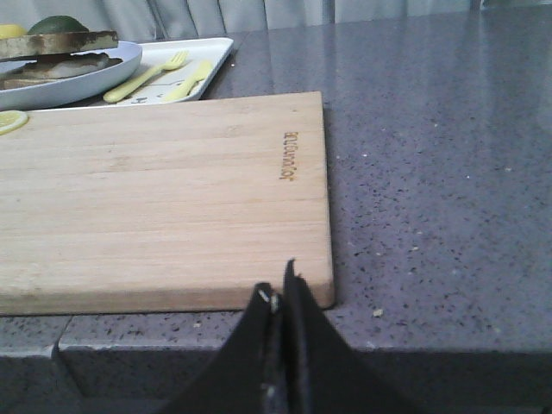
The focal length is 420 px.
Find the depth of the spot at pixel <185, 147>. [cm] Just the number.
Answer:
30.9
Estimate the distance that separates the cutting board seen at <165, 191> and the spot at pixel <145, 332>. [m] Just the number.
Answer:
0.096
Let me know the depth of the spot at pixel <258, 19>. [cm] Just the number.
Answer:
69.3
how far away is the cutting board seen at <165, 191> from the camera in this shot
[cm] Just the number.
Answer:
25.9
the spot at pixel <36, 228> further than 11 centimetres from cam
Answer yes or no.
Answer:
Yes.
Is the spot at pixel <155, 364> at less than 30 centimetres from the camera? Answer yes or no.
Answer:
Yes.
